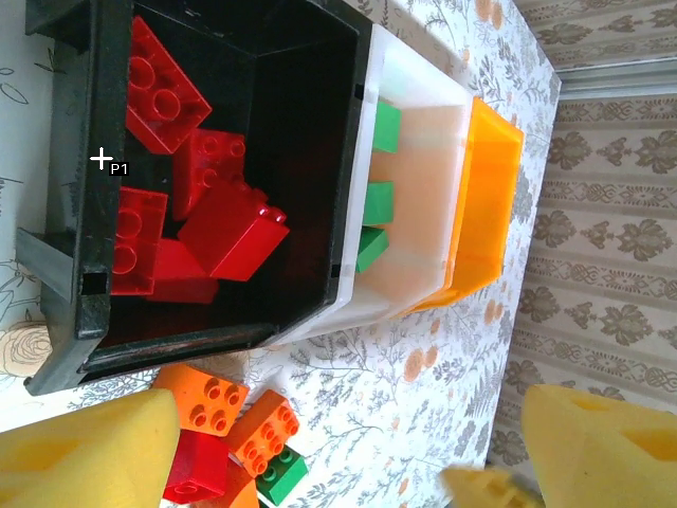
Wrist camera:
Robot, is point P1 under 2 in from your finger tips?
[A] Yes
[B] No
B
